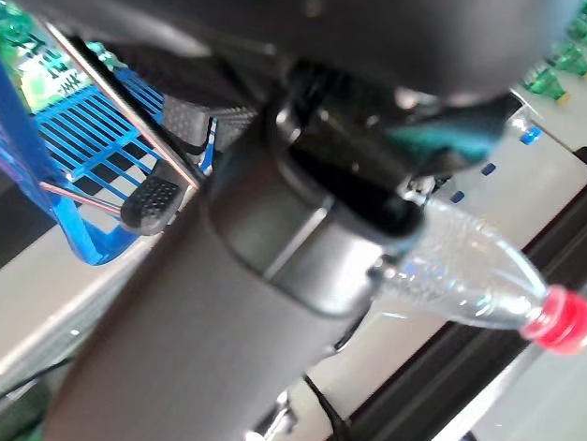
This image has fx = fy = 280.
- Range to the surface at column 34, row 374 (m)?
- 0.379 metres.
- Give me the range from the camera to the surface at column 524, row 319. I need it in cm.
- 13.4 centimetres.
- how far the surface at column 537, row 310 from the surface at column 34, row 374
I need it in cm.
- 56.7 centimetres.
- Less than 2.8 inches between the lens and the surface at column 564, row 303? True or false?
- False.
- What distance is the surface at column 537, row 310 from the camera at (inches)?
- 5.3 inches.
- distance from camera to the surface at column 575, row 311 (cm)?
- 13.3 centimetres.
